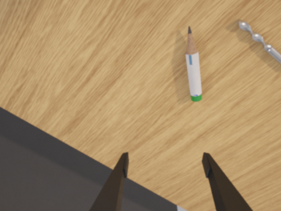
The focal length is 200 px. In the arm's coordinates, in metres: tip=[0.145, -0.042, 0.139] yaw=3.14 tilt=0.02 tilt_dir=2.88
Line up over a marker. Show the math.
Marker: pixel (193, 68)
Where the gripper would land: (155, 60)
Error right in the picture ≈ 0.057 m
Error up in the picture ≈ -0.006 m
Picture right, in the arm's axes = (cos(yaw), sin(yaw)) = (cos(3.14), sin(3.14)) = (-1.000, 0.002)
Picture up, in the arm's axes = (-sin(yaw), cos(yaw)) = (-0.002, -1.000)
Move = error right * picture right + error up * picture up = 0.057 * (-1.000, 0.002) + (-0.006) * (-0.002, -1.000) = (-0.057, 0.006) m
Goal = tip + move = (0.145, -0.042) + (-0.057, 0.006) = (0.088, -0.036) m
Distance to move = sqrt((-0.057)^2 + 0.006^2) = 0.057 m
Lined up before the move (within 0.02 m)? 0.057 >= 0.02, so no
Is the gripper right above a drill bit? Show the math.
Drill bit: pixel (265, 45)
Where the gripper would land: (155, 60)
Error right in the picture ≈ 0.160 m
Error up in the picture ≈ 0.024 m
Picture right, in the arm's axes = (cos(yaw), sin(yaw)) = (cos(3.14), sin(3.14)) = (-1.000, 0.002)
Picture up, in the arm's axes = (-sin(yaw), cos(yaw)) = (-0.002, -1.000)
Move = error right * picture right + error up * picture up = 0.160 * (-1.000, 0.002) + 0.024 * (-0.002, -1.000) = (-0.160, -0.024) m
Goal = tip + move = (0.145, -0.042) + (-0.160, -0.024) = (-0.015, -0.066) m
Distance to move = sqrt((-0.160)^2 + (-0.024)^2) = 0.162 m
Lined up (within 0.02 m)? 0.162 >= 0.02, so no
